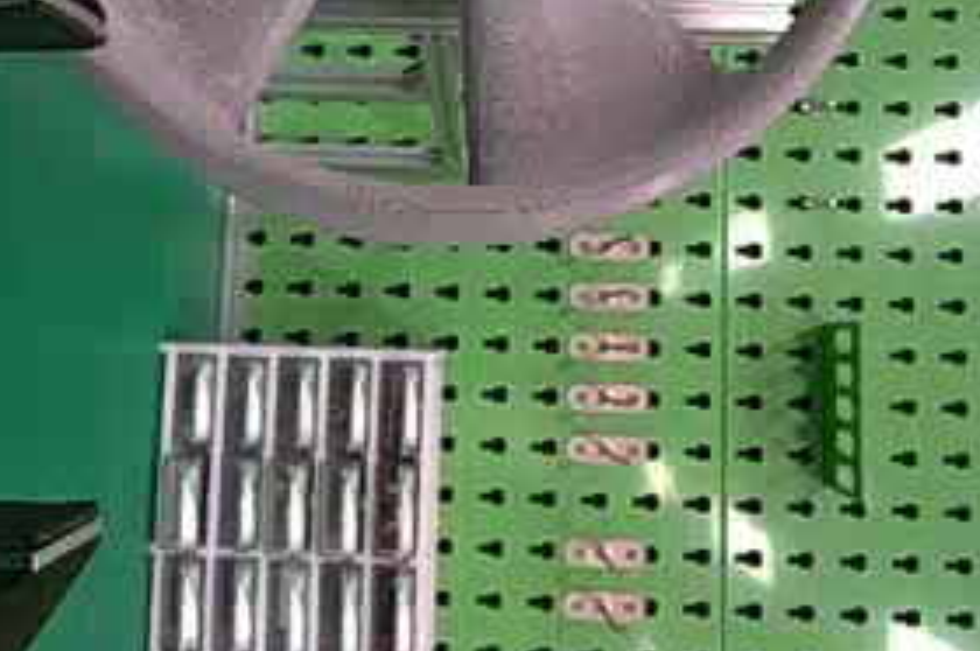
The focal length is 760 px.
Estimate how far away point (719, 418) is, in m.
0.736
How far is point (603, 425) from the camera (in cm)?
73.7
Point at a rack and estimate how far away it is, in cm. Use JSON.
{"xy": [295, 551], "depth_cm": 58.5}
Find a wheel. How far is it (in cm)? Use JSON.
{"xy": [526, 36], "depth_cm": 23.3}
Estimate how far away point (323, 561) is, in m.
0.593
